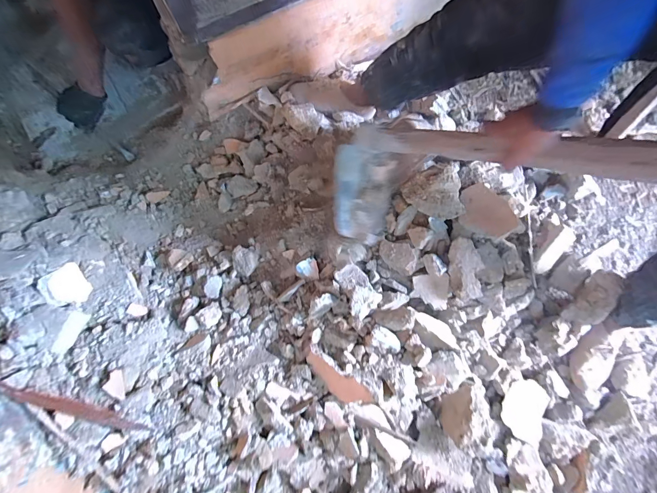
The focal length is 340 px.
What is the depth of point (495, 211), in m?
0.72
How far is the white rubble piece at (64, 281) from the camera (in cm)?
79.8
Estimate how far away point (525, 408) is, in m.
0.85
